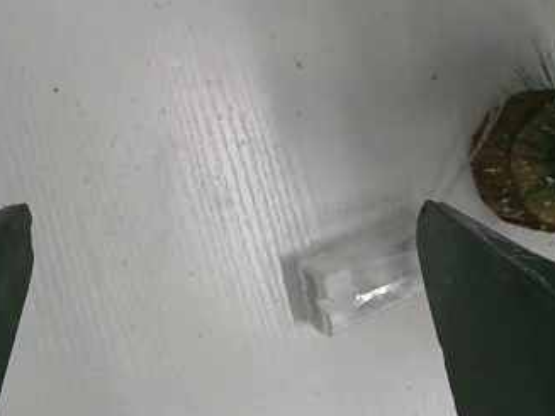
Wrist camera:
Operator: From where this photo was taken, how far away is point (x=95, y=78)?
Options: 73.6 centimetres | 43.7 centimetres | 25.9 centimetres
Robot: 25.9 centimetres
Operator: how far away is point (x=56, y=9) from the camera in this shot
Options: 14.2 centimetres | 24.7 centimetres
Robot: 24.7 centimetres
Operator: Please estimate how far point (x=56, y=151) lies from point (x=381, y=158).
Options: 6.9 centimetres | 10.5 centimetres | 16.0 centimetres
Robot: 16.0 centimetres
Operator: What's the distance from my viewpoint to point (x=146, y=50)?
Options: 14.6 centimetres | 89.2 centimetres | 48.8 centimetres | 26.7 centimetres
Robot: 26.7 centimetres
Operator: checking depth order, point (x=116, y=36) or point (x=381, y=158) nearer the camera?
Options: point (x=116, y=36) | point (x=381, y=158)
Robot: point (x=116, y=36)
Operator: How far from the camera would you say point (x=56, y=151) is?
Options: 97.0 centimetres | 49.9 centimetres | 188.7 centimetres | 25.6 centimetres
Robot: 25.6 centimetres
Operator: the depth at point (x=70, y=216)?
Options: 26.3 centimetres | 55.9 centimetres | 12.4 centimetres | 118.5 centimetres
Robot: 26.3 centimetres
